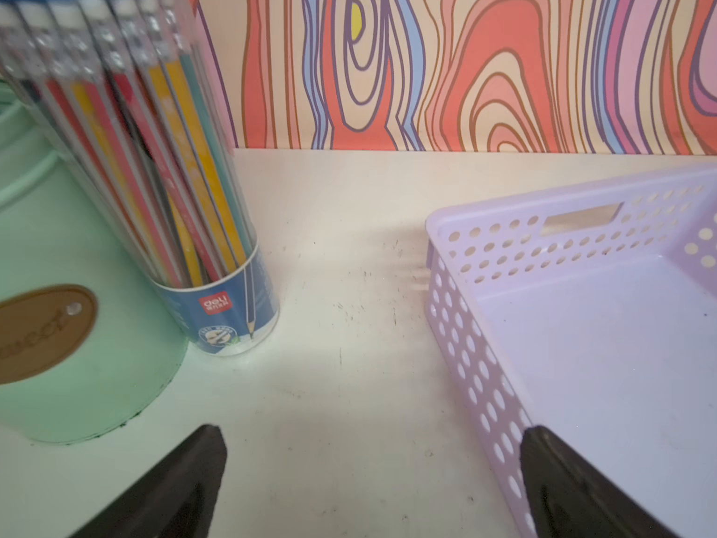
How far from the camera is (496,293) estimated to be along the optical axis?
25.6cm

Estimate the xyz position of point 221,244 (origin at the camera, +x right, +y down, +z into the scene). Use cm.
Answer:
(-7.2, -1.2, 16.9)

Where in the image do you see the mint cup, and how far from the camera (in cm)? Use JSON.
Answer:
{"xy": [42, 291], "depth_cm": 13.9}

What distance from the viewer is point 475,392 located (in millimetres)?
175

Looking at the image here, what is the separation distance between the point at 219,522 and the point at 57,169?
0.566 ft

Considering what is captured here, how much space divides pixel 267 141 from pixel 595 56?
43.2 cm

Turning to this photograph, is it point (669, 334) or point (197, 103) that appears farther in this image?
point (669, 334)

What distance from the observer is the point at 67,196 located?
0.140 m

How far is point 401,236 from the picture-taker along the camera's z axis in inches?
12.07

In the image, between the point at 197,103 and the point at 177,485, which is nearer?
the point at 177,485

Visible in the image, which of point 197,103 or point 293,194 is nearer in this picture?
point 197,103

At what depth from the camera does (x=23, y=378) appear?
14.8cm

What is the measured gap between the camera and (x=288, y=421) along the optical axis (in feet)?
0.647

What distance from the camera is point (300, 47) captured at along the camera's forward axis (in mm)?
377

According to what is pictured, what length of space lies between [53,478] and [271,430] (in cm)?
11.9

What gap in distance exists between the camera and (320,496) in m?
0.172

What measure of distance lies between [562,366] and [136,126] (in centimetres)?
26.9

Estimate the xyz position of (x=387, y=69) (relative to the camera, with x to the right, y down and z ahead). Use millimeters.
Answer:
(37, -233, 387)
